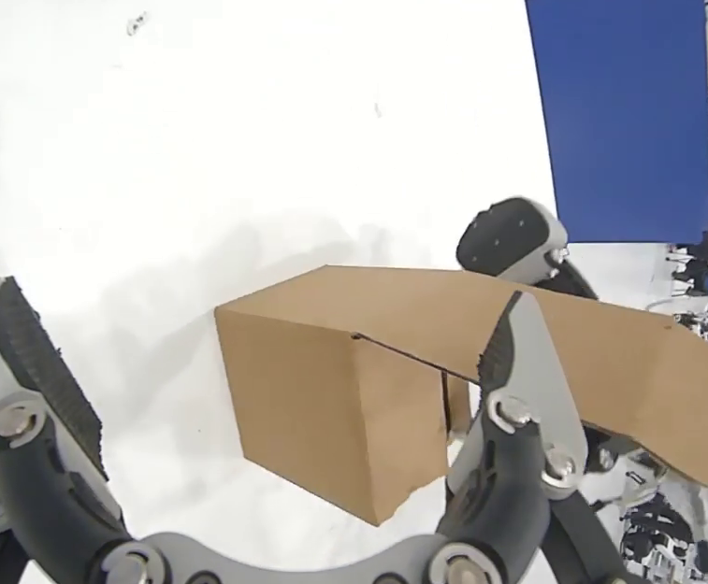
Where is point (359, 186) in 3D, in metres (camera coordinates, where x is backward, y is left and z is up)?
(-0.279, -0.003, 0.065)

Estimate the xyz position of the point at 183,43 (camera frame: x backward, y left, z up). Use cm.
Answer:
(-17.8, 7.1, 10.5)

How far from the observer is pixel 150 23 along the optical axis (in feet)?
0.543

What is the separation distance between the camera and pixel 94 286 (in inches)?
6.14

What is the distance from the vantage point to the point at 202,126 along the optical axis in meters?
0.188

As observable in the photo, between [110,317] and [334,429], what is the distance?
0.315 ft

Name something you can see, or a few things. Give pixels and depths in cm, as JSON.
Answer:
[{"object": "carton", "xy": [322, 413], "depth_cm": 17.2}]

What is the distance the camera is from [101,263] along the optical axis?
0.517 ft

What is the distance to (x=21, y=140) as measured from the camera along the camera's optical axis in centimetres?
13.3

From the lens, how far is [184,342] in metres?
0.189

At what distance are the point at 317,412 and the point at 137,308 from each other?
83 mm

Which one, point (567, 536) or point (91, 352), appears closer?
point (567, 536)

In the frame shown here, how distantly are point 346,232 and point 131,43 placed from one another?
0.151m

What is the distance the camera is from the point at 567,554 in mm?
82

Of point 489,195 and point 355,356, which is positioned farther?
point 489,195

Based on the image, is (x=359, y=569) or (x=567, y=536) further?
(x=567, y=536)

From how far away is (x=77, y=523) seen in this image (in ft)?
0.200

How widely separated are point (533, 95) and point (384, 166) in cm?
28.9
